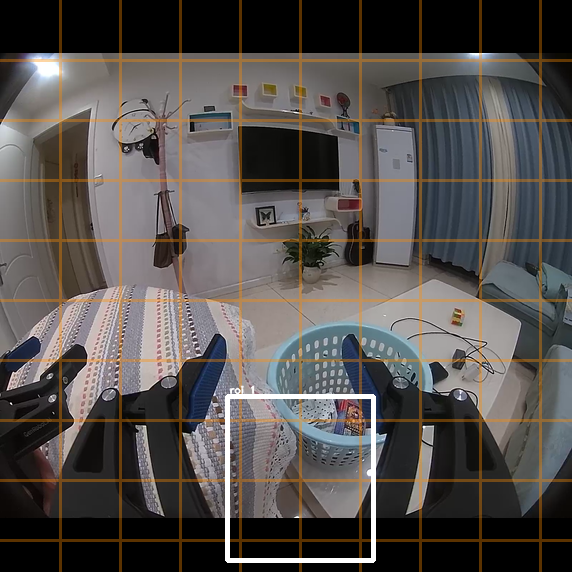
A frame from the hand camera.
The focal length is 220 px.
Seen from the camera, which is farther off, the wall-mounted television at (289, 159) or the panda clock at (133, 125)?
The wall-mounted television
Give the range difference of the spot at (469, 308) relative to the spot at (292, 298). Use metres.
-1.07 m
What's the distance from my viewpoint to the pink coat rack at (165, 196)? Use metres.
1.30 m
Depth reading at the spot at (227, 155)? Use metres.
1.59 m
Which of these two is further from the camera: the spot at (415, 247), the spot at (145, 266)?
The spot at (415, 247)
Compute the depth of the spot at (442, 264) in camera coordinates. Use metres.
2.28 m
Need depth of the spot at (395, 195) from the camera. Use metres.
2.09 m
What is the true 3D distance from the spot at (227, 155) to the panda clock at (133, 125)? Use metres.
0.90 m
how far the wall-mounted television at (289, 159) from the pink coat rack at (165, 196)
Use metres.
1.13 m
